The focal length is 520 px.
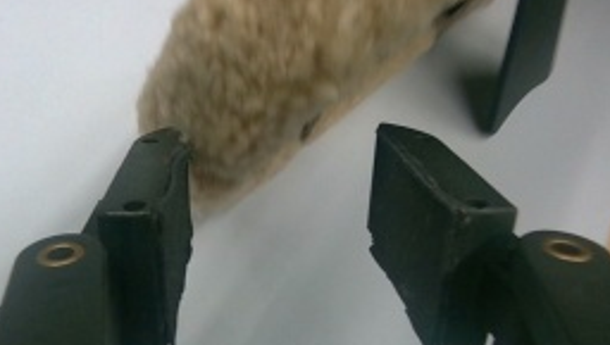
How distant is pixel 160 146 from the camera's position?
0.100 m

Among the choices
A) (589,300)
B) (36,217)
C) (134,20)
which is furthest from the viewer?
(134,20)

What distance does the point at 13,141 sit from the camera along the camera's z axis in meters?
0.167

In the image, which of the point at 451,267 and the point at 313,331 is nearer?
the point at 451,267

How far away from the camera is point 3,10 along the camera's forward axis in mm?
195

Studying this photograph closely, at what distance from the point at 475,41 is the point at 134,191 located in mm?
206

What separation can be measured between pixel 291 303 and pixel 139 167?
0.087 m

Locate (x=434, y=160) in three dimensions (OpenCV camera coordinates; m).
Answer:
(0.023, -0.002, 0.096)

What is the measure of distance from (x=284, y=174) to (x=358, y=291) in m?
0.048

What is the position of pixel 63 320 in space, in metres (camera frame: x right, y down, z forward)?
(-0.029, 0.018, 0.059)

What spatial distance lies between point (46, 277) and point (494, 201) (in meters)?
0.067

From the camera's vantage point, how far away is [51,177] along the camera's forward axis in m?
0.164

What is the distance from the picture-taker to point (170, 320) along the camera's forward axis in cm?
8.2

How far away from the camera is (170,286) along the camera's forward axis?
0.082m

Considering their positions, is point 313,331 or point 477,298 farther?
point 313,331

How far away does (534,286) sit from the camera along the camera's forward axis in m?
0.072

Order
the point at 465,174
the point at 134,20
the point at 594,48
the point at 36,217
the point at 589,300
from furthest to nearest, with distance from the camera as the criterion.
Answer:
the point at 594,48 → the point at 134,20 → the point at 36,217 → the point at 465,174 → the point at 589,300

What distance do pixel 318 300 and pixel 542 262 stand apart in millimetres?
98

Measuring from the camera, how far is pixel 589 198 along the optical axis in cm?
21.4

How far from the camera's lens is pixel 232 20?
0.101m

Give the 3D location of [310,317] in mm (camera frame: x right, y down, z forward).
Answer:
(1, 45, 160)

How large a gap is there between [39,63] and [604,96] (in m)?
0.240

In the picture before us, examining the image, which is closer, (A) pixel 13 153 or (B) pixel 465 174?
(B) pixel 465 174
